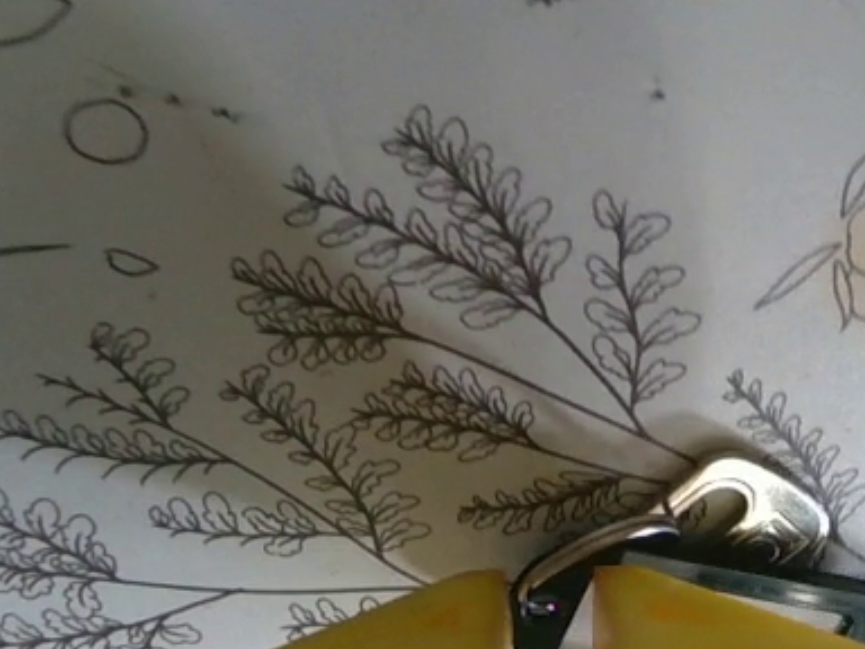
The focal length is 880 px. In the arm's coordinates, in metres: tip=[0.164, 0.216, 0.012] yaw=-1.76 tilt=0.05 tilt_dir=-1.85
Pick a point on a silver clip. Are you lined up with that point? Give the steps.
Silver clip: pixel (751, 514)
Going straight down, the gripper lands at: (552, 593)
Gap right in the image: about 0.022 m
Gap up in the image: about 0.008 m
Image right, in the arm's axes = (cos(yaw), sin(yaw)) = (cos(-1.76), sin(-1.76)) = (-0.188, -0.982)
Image up, in the arm's axes = (-sin(yaw), cos(yaw)) = (0.982, -0.188)
Move = gap right * image right + gap up * image up = 0.022 * (-0.188, -0.982) + 0.008 * (0.982, -0.188) = (0.004, -0.023) m
New position = tip + move = (0.164, 0.216) + (0.004, -0.023) = (0.168, 0.193) m
Length of the move = sqrt(0.004^2 + (-0.023)^2) = 0.023 m
Lined up (within 0.02 m)? 0.023 >= 0.02, so no
